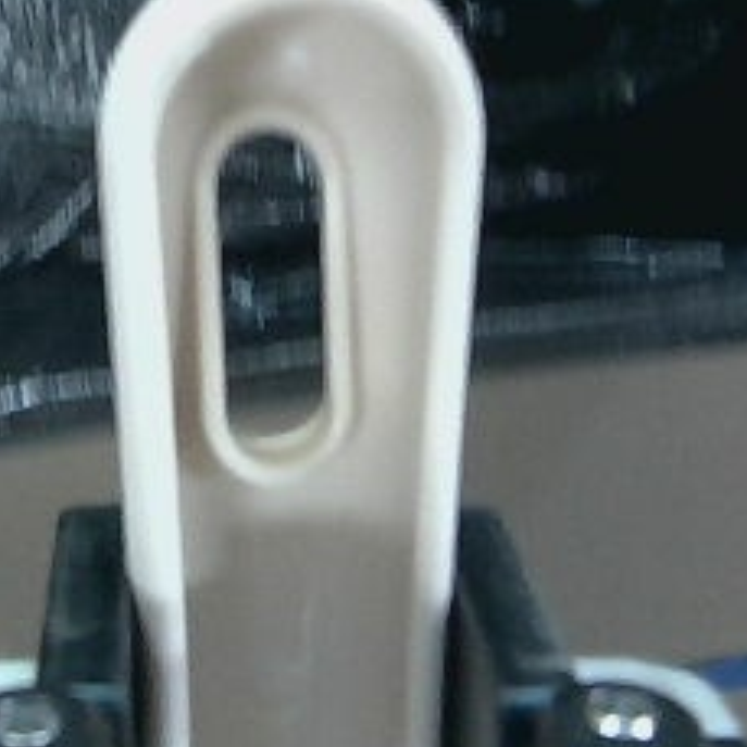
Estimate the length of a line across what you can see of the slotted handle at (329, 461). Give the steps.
Actual span ~ 3.0 cm
Edges: (122, 461), (458, 461)
Span in pixels = 458 - 122 = 336 px
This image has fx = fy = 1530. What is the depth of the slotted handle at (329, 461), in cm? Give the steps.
Depth = focal length * actual span / span in pixels = 1530 * 3.0 / 336 = 13.7 cm
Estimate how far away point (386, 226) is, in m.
0.132
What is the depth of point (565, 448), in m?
0.394
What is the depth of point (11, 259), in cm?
34.8
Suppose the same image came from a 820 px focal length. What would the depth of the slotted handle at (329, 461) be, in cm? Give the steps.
Depth = focal length * actual span / span in pixels = 820 * 3.0 / 336 = 7.3 cm
